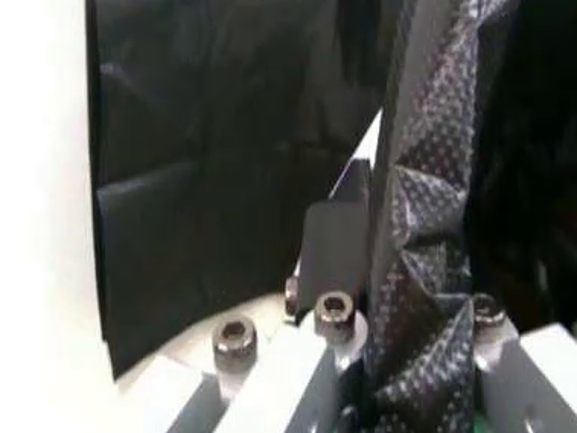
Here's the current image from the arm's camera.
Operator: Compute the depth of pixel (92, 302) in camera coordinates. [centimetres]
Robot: Looks like 41.6 centimetres.
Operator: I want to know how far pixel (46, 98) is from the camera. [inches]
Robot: About 14.0 inches.
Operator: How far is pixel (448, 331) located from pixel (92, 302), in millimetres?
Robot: About 381 millimetres apart.
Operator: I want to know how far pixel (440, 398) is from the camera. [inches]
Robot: About 3.3 inches.
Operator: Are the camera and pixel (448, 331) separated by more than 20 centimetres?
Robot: No
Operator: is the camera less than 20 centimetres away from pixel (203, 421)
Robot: Yes
